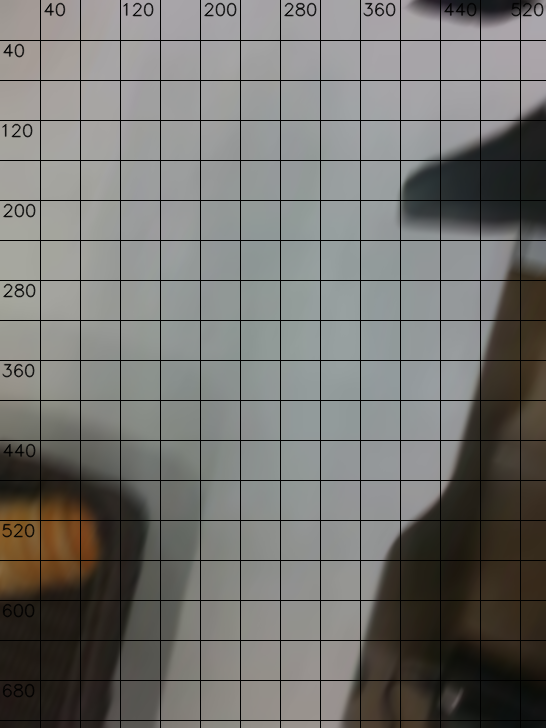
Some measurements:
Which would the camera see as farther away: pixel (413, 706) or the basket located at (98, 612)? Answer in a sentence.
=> In this photo, of pixel (413, 706) and the basket located at (98, 612), the more distant one is pixel (413, 706).
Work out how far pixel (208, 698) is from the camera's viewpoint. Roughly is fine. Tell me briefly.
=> The z-distance from the camera to pixel (208, 698) is 46 centimetres.
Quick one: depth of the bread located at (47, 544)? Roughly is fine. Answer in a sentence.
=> Measured from the camera, the bread located at (47, 544) is 43 centimetres away.
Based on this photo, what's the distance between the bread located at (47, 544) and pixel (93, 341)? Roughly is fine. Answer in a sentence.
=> The estimated distance from pixel (93, 341) to the bread located at (47, 544) is 14 centimetres.
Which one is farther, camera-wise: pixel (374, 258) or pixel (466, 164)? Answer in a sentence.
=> Of pixel (374, 258) and pixel (466, 164), the one farther from the camera is pixel (374, 258).
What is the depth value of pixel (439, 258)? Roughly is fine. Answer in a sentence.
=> From the viewpoint of this photo, pixel (439, 258) is 41 centimetres away.
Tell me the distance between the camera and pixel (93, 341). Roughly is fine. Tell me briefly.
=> Looking through the camera, pixel (93, 341) is about 49 centimetres away.
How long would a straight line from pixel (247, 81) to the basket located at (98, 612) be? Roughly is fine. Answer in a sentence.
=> As the crow flies, pixel (247, 81) to the basket located at (98, 612) is 34 centimetres.
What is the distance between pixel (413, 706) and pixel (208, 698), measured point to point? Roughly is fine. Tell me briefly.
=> Between pixel (413, 706) and pixel (208, 698), the distance is 102 centimetres.
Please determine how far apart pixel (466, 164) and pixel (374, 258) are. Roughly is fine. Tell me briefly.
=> The Euclidean distance from pixel (466, 164) to pixel (374, 258) measures 33 centimetres.
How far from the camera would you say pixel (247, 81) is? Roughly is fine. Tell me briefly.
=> The distance from the camera to pixel (247, 81) is 45 centimetres.
